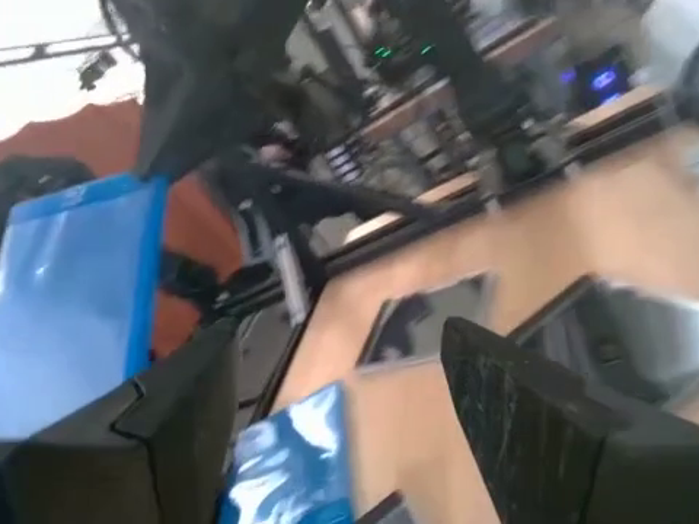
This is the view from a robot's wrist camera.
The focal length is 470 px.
What distance is the surface at (369, 312) from the camera at in centimetres? Answer: 63.5
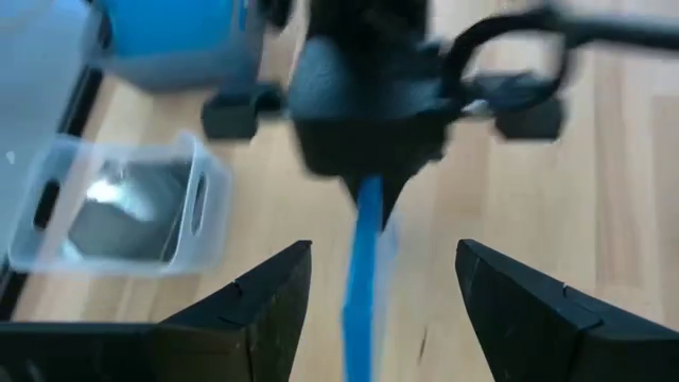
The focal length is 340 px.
What distance is the surface at (445, 336) from the camera at in centimetres? Answer: 30.8
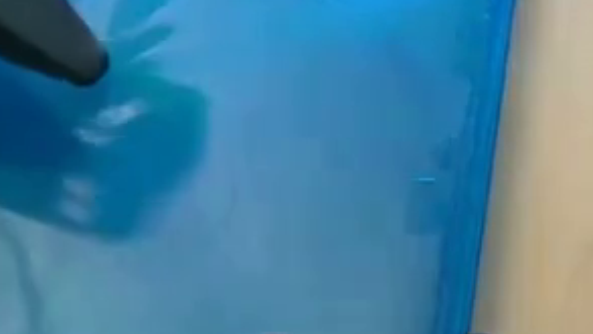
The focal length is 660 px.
What distance is the surface at (288, 330) from the camera at in centimetres? Answer: 12.5
